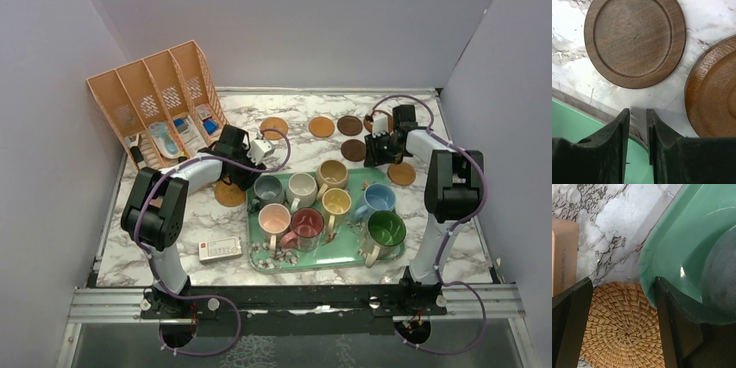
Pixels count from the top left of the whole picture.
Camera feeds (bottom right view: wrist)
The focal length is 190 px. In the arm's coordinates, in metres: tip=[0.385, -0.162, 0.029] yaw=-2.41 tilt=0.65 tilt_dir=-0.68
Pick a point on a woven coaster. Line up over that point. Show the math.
Woven coaster: at (620, 324)
Spot straight below the gripper: (625, 276)
Error right in the picture ≈ -0.005 m
Error up in the picture ≈ -0.046 m
Picture right, in the arm's axes = (cos(yaw), sin(yaw)) = (cos(-2.41), sin(-2.41)) = (-0.744, -0.668)
Picture up, in the arm's axes = (-sin(yaw), cos(yaw)) = (0.668, -0.744)
Move = error right × picture right + error up × picture up = -0.005 × (-0.744, -0.668) + (-0.046) × (0.668, -0.744) = (-0.027, 0.038) m
Goal = tip + move = (0.385, -0.162) + (-0.027, 0.038) = (0.358, -0.124) m
Length of the move = √((-0.027)² + 0.038²) = 0.047 m
Already lined up (within 0.02 m)? 0.047 ≥ 0.02, so no
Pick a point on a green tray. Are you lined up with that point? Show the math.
Green tray: at (677, 232)
Spot straight below the gripper: (625, 276)
Error right in the picture ≈ 0.042 m
Error up in the picture ≈ 0.039 m
Picture right, in the arm's axes = (cos(yaw), sin(yaw)) = (cos(-2.41), sin(-2.41)) = (-0.744, -0.668)
Picture up, in the arm's axes = (-sin(yaw), cos(yaw)) = (0.668, -0.744)
Move = error right × picture right + error up × picture up = 0.042 × (-0.744, -0.668) + 0.039 × (0.668, -0.744) = (-0.005, -0.057) m
Goal = tip + move = (0.385, -0.162) + (-0.005, -0.057) = (0.380, -0.219) m
Length of the move = √((-0.005)² + (-0.057)²) = 0.057 m
Lined up (within 0.02 m)? 0.057 ≥ 0.02, so no
